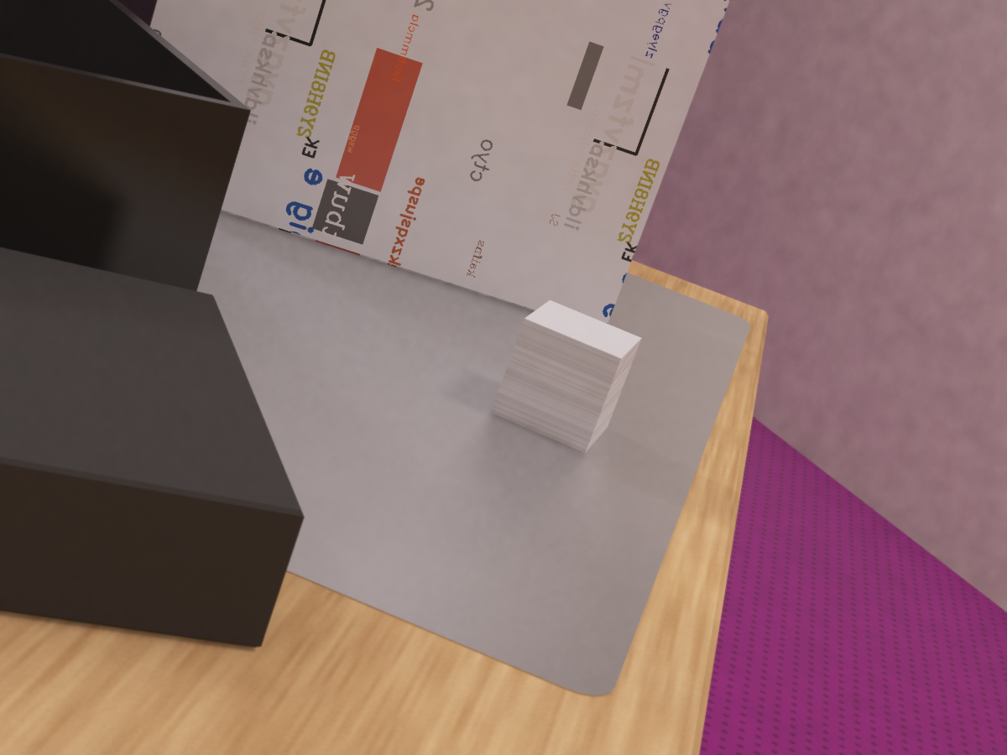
Estimate depth: point (777, 461). Give it in centimeters.
365.4 centimetres.
Is the cube at (566, 375) less than 22 centimetres out from the lens? True or false?
False.
Tell me how far into the scene point (283, 408) sits, measured from the camera. Give it in centimeters.
43.8 centimetres.
What's the depth to point (939, 703)? Give it in centimeters.
275.9 centimetres.
Point (572, 457) — depth? Give it in centimeters.
47.6 centimetres.
camera to point (301, 139) distance pls
Give it in centimeters.
57.8 centimetres.
